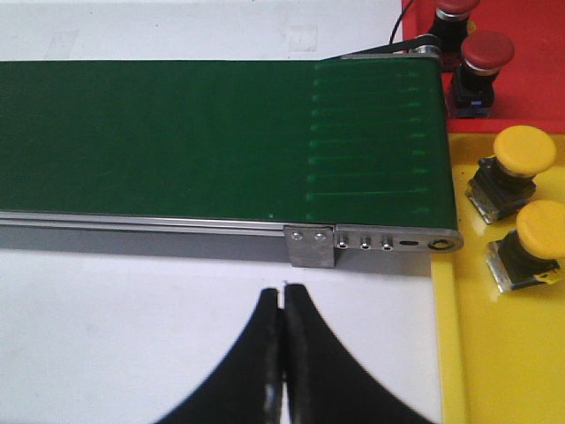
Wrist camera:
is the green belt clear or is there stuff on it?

The visible part of the green belt is clear.

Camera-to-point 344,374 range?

roughly 7.3 cm

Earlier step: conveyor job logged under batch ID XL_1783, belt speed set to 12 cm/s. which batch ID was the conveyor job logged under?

The conveyor job was logged under batch ID XL_1783.

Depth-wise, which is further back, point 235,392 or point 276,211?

point 276,211

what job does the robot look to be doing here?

It looks like it's sorting parts by colour into matching trays.

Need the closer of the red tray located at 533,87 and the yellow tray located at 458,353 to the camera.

the yellow tray

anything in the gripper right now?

Nothing visible

